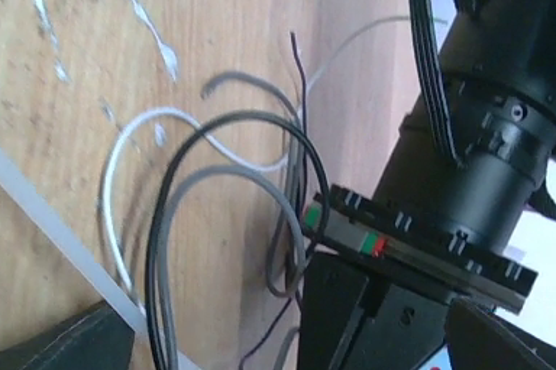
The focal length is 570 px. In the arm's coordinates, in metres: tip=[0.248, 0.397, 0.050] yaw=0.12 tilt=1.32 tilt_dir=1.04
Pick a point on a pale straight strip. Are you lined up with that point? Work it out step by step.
Pale straight strip: at (60, 233)
Going straight down, the gripper lands at: (152, 306)
Offset right in the picture ≈ -0.032 m
Offset up in the picture ≈ 0.021 m
Picture right, in the arm's axes = (cos(yaw), sin(yaw)) = (cos(0.12), sin(0.12)) = (0.993, 0.120)
Picture up, in the arm's axes = (-sin(yaw), cos(yaw)) = (-0.120, 0.993)
Move = offset right × picture right + offset up × picture up = -0.032 × (0.993, 0.120) + 0.021 × (-0.120, 0.993) = (-0.034, 0.017) m
New position = tip + move = (0.248, 0.397) + (-0.034, 0.017) = (0.214, 0.414) m
Length of the move = √((-0.034)² + 0.017²) = 0.038 m
Lined up (within 0.02 m)? 0.038 ≥ 0.02, so no
